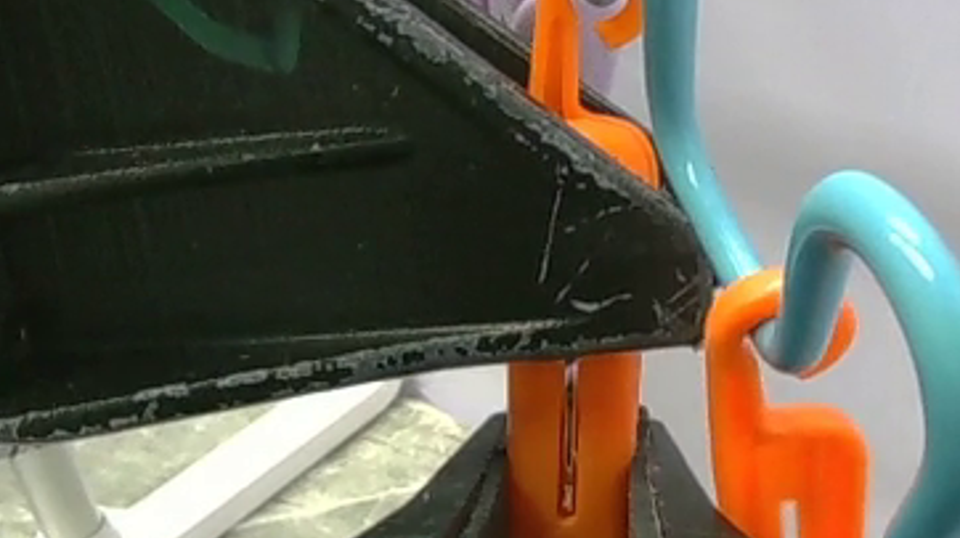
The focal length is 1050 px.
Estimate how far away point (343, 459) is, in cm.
53.0
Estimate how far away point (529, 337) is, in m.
0.112
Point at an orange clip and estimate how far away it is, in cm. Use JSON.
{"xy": [804, 457], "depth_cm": 11.0}
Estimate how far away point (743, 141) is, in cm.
38.7
